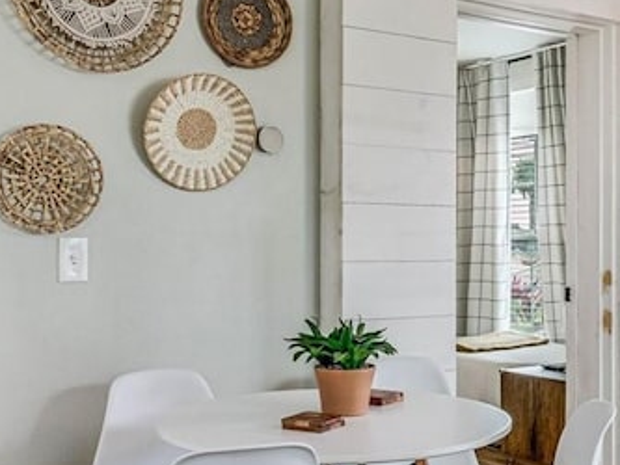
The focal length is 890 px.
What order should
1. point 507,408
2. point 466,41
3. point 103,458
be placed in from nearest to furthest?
point 103,458 → point 507,408 → point 466,41

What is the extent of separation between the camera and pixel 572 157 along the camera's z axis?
3675 mm

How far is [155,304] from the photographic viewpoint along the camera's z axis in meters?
2.68

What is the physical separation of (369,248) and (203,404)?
867 mm

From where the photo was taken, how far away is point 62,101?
258 centimetres

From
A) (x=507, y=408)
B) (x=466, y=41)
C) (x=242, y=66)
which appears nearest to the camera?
(x=242, y=66)

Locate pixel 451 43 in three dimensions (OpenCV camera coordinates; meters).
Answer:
(0.50, -0.67, 3.12)

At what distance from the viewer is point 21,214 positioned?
250 cm

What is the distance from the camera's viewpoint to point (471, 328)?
20.7 feet

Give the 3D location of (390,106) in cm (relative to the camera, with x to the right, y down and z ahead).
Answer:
(27, -42, 298)

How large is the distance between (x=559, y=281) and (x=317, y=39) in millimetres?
3239

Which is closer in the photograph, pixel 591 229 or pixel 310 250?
pixel 310 250

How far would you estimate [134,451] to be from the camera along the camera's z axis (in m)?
2.40

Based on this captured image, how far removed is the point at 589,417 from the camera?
1771 millimetres

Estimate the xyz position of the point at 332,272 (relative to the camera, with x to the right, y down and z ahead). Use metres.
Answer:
(0.07, 0.13, 2.88)

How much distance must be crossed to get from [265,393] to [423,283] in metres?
0.77

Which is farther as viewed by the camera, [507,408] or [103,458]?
[507,408]

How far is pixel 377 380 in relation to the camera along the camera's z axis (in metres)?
2.59

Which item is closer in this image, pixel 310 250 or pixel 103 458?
pixel 103 458

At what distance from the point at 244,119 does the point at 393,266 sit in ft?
2.26

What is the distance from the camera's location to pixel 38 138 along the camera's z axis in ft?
8.29

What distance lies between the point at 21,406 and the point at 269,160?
103 centimetres

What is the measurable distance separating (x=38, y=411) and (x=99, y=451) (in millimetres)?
277
